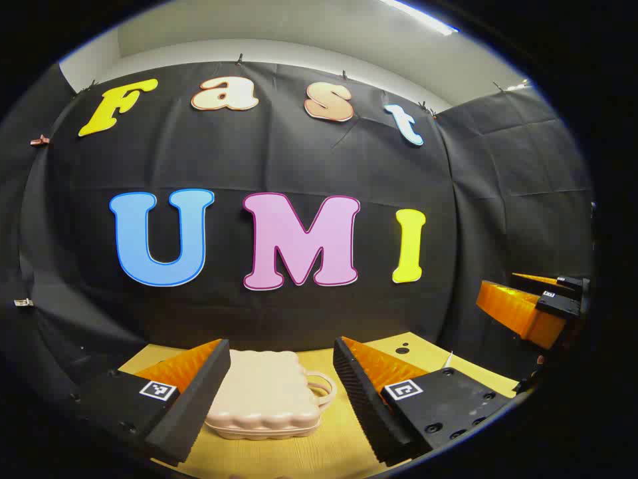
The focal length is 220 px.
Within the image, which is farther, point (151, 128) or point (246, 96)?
point (246, 96)

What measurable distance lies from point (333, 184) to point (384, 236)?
24.7 cm

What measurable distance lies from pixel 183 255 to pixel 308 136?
56.3 centimetres

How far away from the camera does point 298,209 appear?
1.940 feet

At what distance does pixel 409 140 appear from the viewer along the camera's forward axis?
75.6 centimetres

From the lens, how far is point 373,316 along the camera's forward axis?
70.5cm

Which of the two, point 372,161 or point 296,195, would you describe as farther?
point 372,161

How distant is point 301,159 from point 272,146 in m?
0.10

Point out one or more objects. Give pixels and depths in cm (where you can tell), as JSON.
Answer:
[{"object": "closed pink suitcase", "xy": [261, 397]}, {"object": "bright light strip", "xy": [419, 16]}, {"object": "creased black cloth wall", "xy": [269, 159], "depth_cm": 57.1}, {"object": "light wooden tabletop", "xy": [316, 452]}]

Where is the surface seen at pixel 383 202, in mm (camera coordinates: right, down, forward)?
(217, -138, 679)

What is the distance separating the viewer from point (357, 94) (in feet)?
2.31

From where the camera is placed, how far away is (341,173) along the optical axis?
0.64m

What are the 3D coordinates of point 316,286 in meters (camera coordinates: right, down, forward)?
(-0.004, 0.157, 0.617)

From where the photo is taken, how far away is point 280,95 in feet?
1.96

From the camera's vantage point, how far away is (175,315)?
51.0 centimetres

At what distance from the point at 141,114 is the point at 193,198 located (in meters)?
0.47

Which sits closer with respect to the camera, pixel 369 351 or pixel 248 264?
pixel 369 351

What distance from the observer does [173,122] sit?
46.6 centimetres
